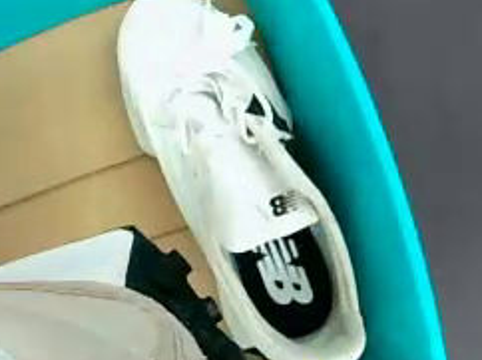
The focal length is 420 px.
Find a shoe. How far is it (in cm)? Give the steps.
Location: (206, 106)
Opposite edges: (181, 210), (294, 161)
Size in pixels = sqrt((294 - 181)^2 + (210 - 161)^2) = 123 px
True size ≈ 7.0 cm
Depth = focal length * true size / size in pixels = 420 * 7.0 / 123 = 23.9 cm
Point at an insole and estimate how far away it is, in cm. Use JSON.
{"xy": [285, 275], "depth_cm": 28.3}
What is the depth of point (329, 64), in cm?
21.6
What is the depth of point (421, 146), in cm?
34.5
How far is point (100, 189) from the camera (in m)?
0.323
